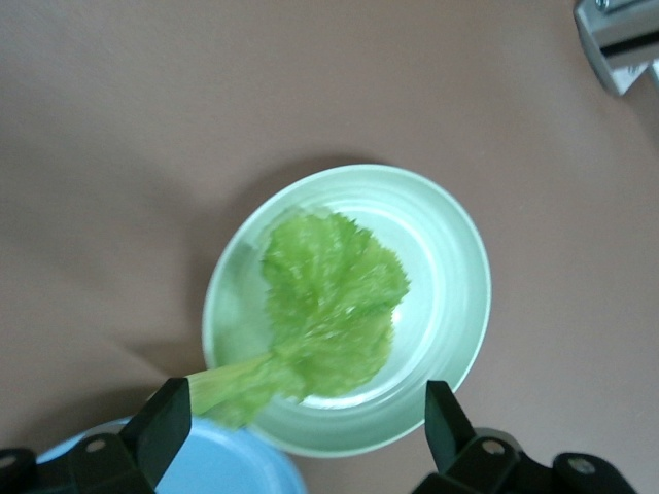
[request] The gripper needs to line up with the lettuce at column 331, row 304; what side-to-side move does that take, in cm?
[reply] 0.9 cm right
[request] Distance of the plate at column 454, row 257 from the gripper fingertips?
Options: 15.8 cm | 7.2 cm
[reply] 15.8 cm
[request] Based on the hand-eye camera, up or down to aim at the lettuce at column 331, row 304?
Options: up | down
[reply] up
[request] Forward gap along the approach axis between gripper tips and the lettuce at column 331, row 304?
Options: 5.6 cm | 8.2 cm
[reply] 8.2 cm
